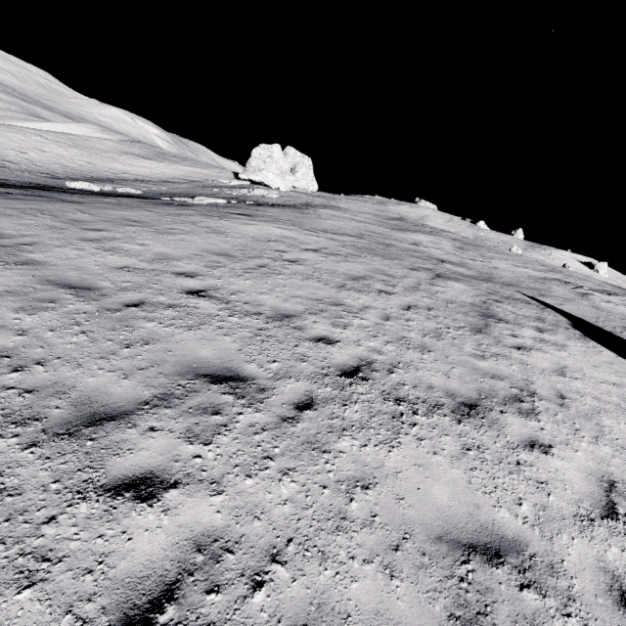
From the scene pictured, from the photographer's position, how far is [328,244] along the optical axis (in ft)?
45.9

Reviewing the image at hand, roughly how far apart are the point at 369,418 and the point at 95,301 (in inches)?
222

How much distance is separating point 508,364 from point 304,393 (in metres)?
5.49

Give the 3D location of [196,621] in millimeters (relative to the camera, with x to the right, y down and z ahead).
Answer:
(-919, 2426, 2461)

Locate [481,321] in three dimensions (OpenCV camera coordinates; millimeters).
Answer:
(5306, 261, 9844)

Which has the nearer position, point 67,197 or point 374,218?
point 67,197

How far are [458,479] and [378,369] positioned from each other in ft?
7.68

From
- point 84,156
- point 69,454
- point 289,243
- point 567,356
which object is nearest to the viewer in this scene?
point 69,454

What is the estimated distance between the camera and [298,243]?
516 inches

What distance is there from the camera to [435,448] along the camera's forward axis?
4695mm

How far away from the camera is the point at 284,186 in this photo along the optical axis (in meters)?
41.5

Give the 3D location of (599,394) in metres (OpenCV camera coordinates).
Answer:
(6.69, 1.91, 7.32)

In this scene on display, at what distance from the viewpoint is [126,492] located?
3.17 metres

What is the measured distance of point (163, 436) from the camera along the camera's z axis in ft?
12.6

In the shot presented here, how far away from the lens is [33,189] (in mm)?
15875

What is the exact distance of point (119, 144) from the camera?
52.4m

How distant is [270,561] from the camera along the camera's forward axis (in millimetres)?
2934

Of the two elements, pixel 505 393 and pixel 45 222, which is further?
pixel 45 222

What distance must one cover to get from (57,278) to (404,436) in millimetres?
7538

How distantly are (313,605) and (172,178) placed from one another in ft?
145

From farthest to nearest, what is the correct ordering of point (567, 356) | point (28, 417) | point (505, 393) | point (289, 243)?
point (289, 243), point (567, 356), point (505, 393), point (28, 417)

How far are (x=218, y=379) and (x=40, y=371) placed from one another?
235 centimetres

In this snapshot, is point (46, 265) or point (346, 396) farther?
point (46, 265)
